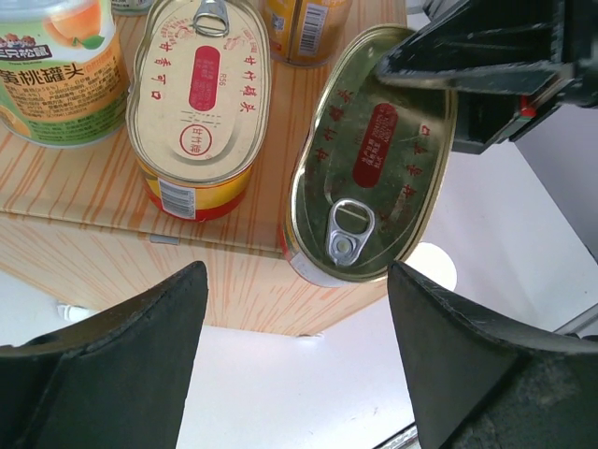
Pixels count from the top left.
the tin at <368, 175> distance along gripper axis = 53 mm.
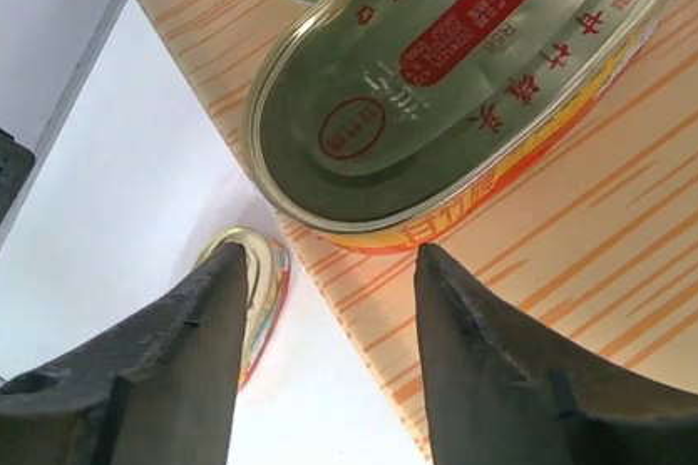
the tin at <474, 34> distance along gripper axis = 60 mm.
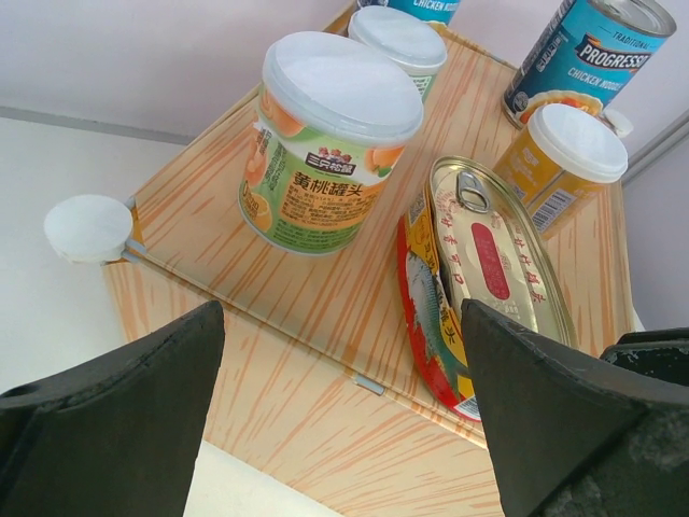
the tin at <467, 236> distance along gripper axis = 69 mm.
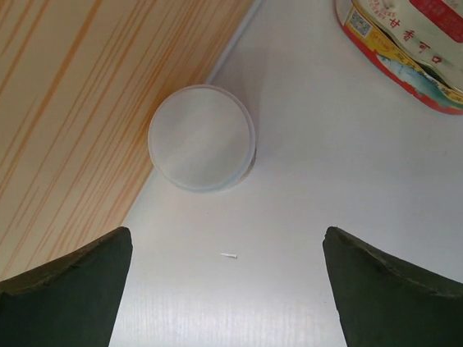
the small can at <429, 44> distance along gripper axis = 127 mm.
